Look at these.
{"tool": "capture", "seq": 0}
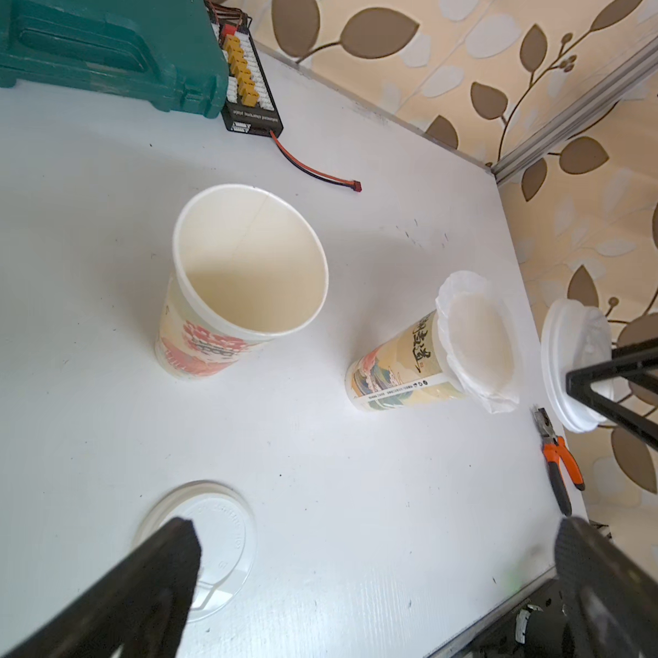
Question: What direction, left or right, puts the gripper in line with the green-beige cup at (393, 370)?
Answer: The green-beige cup at (393, 370)? right.

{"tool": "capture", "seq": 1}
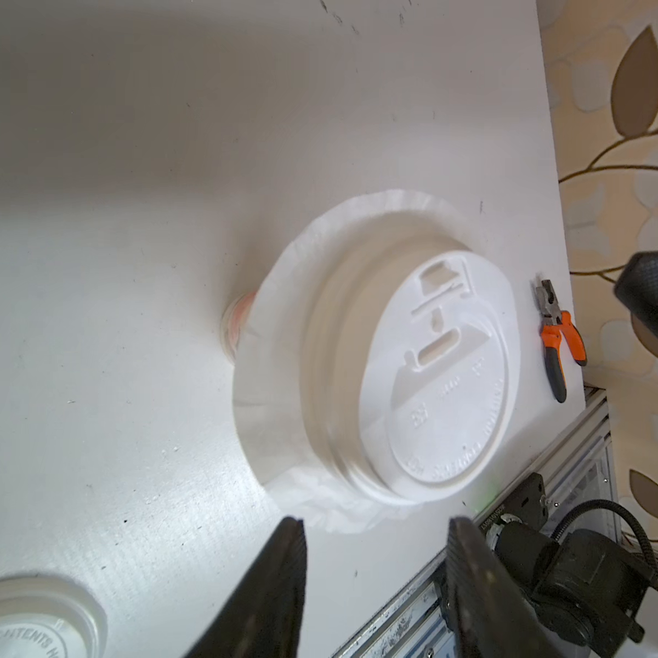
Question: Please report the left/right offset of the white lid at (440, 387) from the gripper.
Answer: 0.8 inches to the right.

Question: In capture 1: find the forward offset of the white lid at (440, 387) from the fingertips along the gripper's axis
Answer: Still 1.7 inches.

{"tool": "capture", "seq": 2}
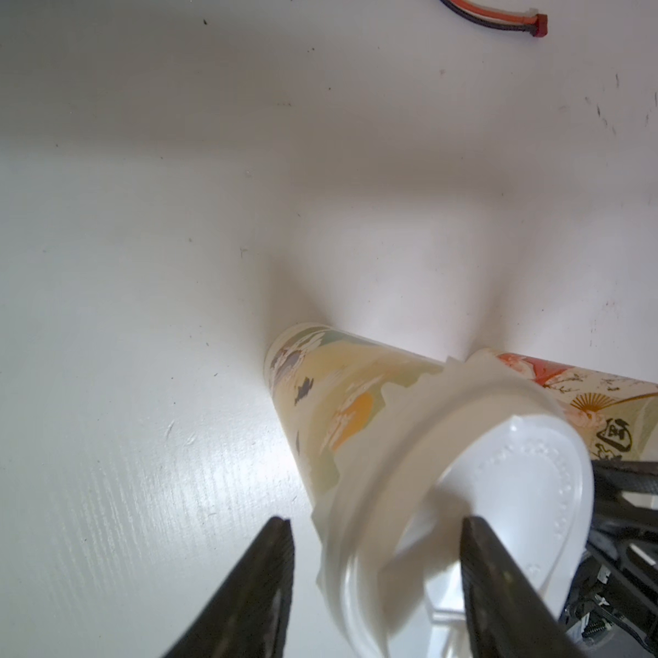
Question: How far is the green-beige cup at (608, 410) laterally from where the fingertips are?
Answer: That's 5.2 inches to the right.

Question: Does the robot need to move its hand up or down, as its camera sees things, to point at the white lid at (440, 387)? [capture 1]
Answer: Head up to aim at the white lid at (440, 387).

